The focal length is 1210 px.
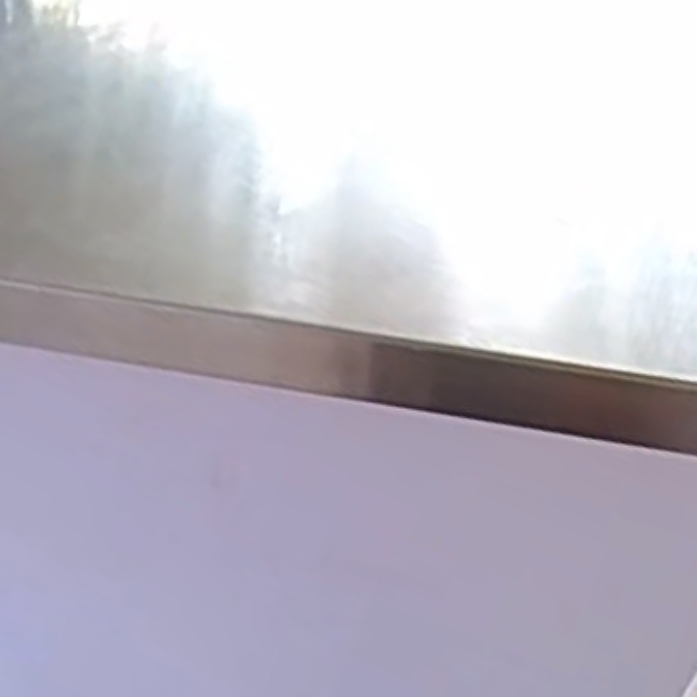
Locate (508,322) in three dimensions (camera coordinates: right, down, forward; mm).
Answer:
(79, -13, 599)

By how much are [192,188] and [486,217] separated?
0.25 metres

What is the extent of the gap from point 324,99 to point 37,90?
236 mm

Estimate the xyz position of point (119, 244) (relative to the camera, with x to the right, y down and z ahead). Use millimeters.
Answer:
(-82, -37, 434)

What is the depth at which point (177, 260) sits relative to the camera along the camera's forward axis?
0.46 meters

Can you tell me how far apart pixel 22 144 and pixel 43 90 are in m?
0.04

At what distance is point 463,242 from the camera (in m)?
0.69

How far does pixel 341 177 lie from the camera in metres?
0.69

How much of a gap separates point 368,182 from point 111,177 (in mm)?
272

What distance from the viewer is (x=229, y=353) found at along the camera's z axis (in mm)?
480

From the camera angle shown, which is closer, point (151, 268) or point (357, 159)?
point (151, 268)

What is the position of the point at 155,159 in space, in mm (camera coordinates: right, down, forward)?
(-79, -78, 496)

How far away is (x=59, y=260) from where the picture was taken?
0.43 meters

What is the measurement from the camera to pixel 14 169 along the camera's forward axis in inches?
18.19

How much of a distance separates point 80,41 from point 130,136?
0.245 feet

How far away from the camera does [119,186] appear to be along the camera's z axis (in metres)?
0.46

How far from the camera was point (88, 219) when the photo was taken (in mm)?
430

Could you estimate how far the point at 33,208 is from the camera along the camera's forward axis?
17.29 inches

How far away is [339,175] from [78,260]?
290 millimetres
